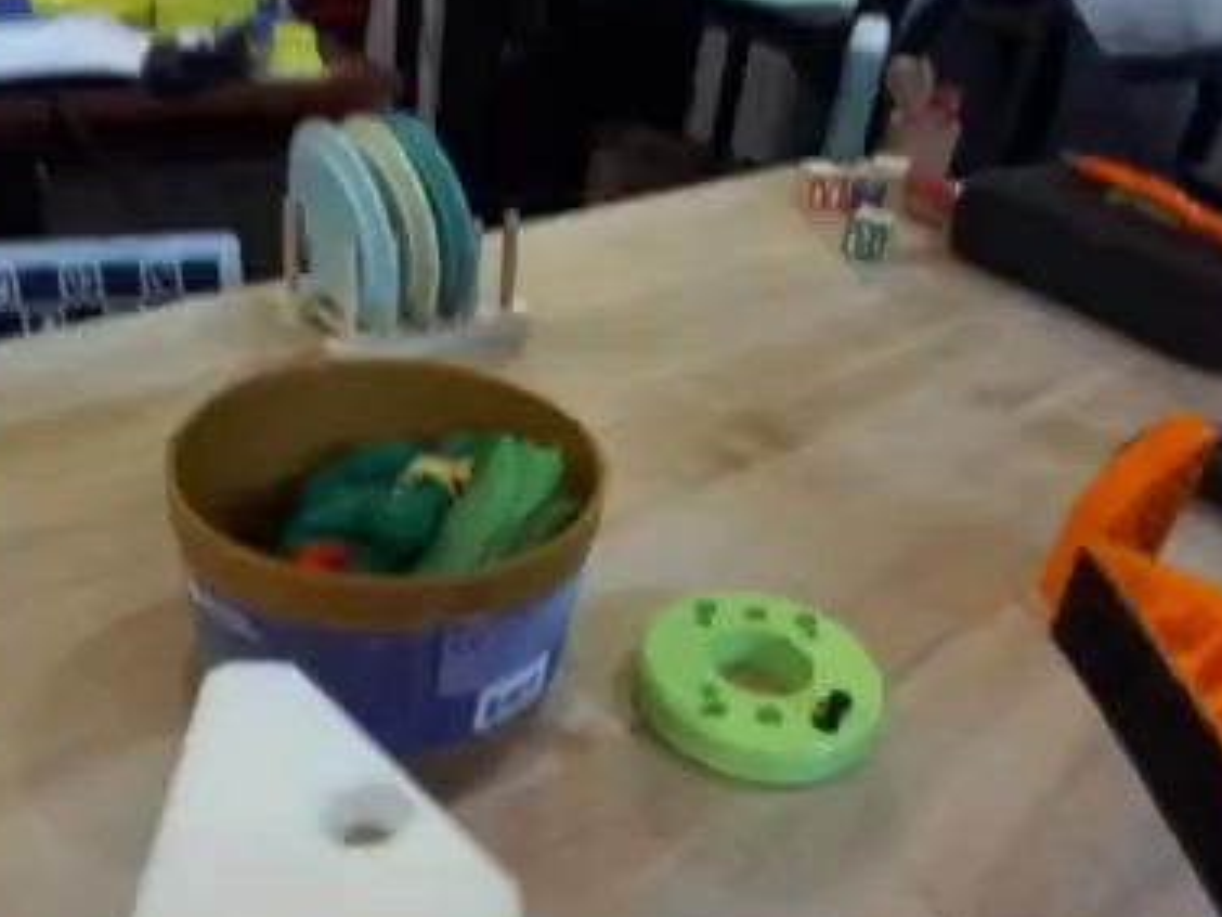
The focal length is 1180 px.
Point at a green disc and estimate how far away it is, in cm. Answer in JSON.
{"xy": [755, 671], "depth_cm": 44.1}
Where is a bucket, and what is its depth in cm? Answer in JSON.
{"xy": [430, 651], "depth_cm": 31.8}
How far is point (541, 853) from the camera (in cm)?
36.5
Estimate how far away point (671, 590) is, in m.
0.491
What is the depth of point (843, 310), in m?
0.764
